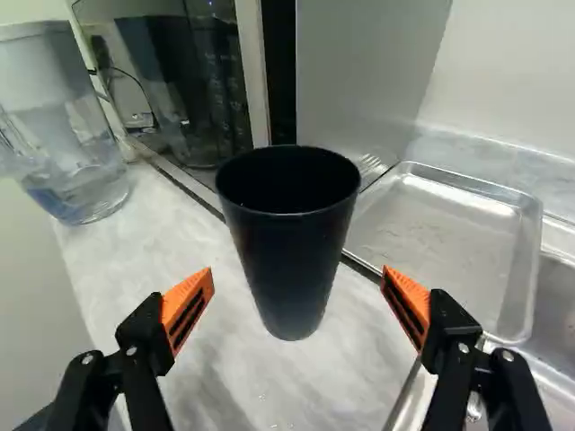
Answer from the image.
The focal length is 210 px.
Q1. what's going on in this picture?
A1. a gripper with orange and black fingers is reaching toward a black cup on a pale marbled counter, with a clear pitcher on the left and a shallow metal tray on the right.

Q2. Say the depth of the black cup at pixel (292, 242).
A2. Around 4.4 inches

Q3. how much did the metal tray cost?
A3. i can't tell the tray's price from a photo.

